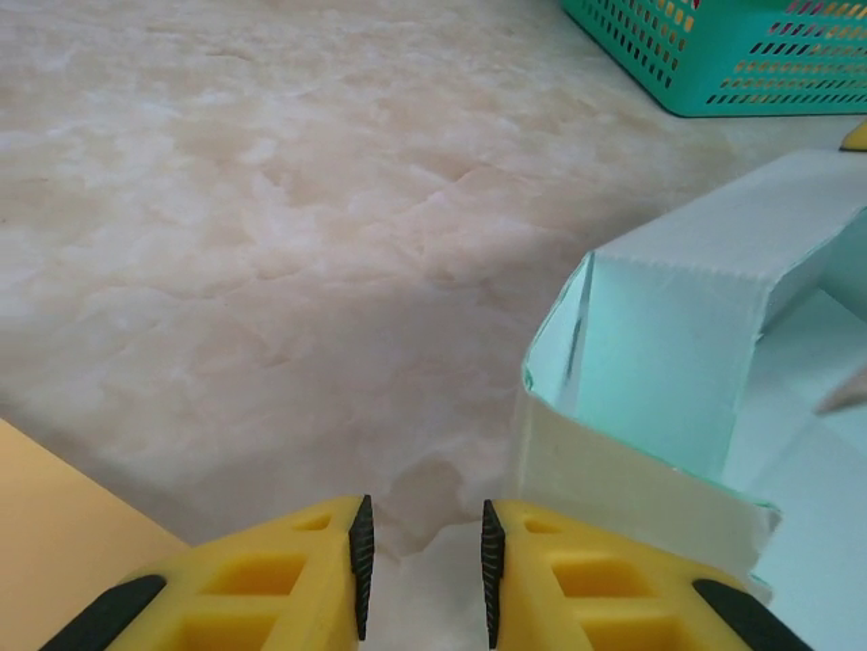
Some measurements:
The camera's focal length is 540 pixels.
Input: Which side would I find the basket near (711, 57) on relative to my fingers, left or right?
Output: Right
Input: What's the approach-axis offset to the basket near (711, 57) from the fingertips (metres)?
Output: Approx. 0.318 m
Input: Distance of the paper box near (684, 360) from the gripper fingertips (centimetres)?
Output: Approx. 6.2 cm
